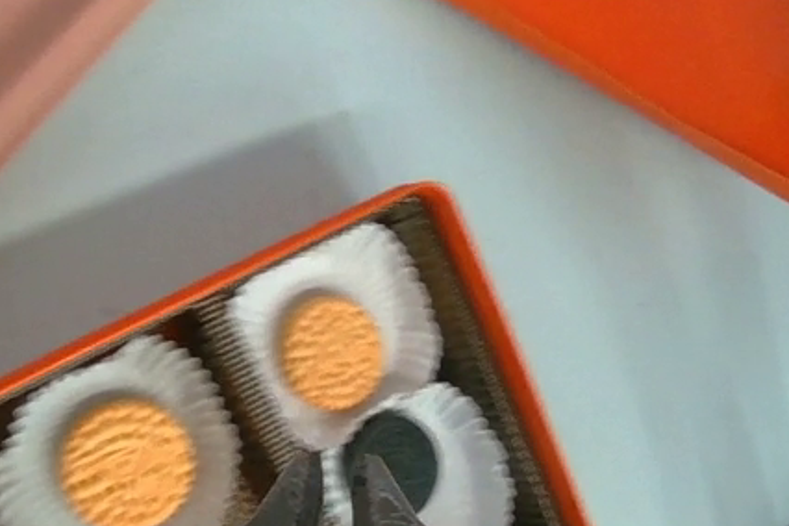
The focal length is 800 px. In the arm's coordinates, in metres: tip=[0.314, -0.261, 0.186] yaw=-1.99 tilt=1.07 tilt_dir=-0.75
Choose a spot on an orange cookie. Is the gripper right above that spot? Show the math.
Orange cookie: pixel (125, 456)
Going straight down, the gripper lands at: (115, 461)
Gap right in the image ≈ 0.004 m
Gap up in the image ≈ 0.002 m
Image right, in the arm's axes = (cos(yaw), sin(yaw)) = (cos(-1.99), sin(-1.99)) = (-0.407, -0.913)
Image up, in the arm's axes = (-sin(yaw), cos(yaw)) = (0.913, -0.407)
Move = gap right * image right + gap up * image up = 0.004 * (-0.407, -0.913) + 0.002 * (0.913, -0.407) = (0.000, -0.004) m
Target = tip + move = (0.314, -0.261) + (0.000, -0.004) = (0.314, -0.265) m
Length of the move = sqrt(0.000^2 + (-0.004)^2) = 0.004 m
Lined up (within 0.02 m)? 0.004 < 0.02, so yes
